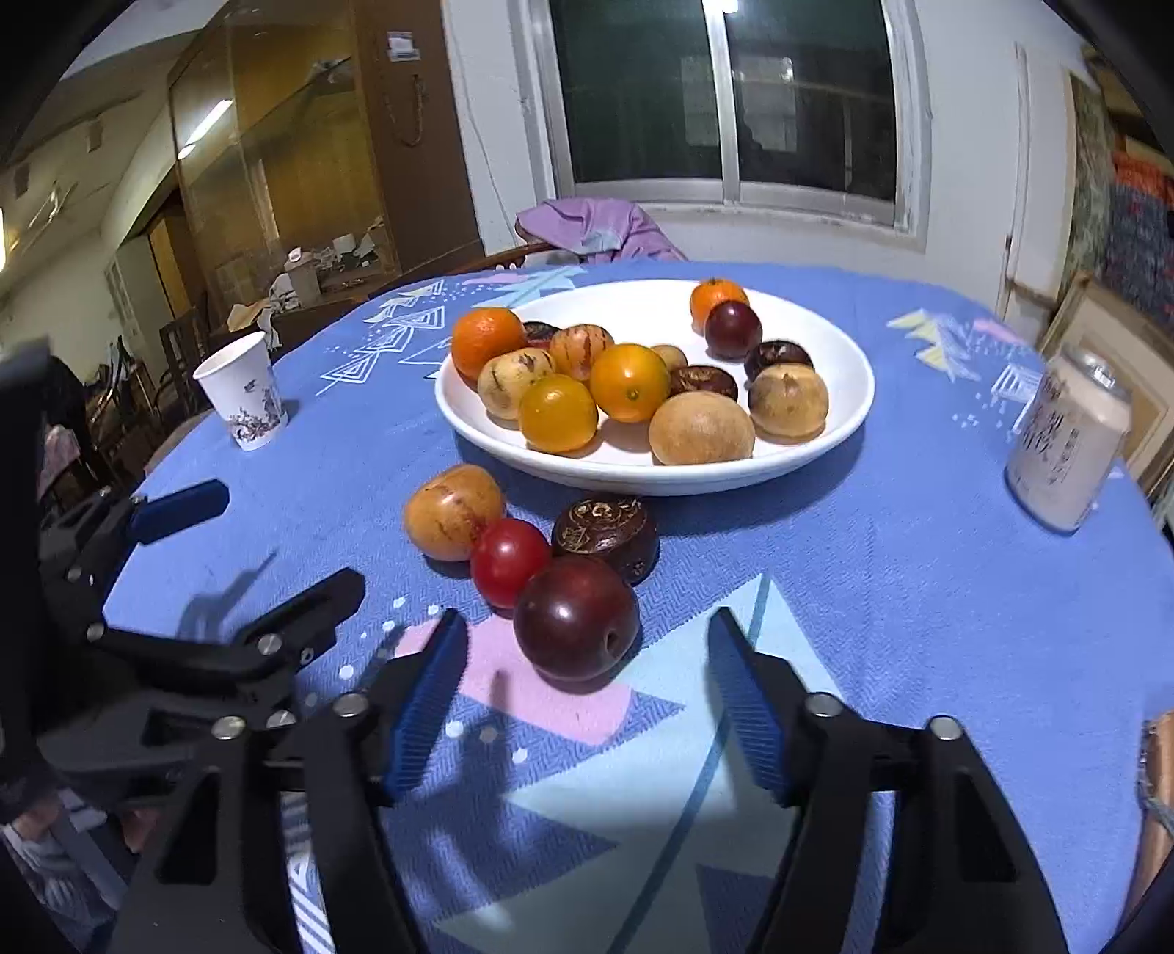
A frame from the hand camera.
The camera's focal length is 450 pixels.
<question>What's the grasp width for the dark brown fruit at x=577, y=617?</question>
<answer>0.038 meters.</answer>
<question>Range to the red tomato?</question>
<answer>0.157 meters.</answer>
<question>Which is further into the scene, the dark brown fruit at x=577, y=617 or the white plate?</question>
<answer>The white plate.</answer>
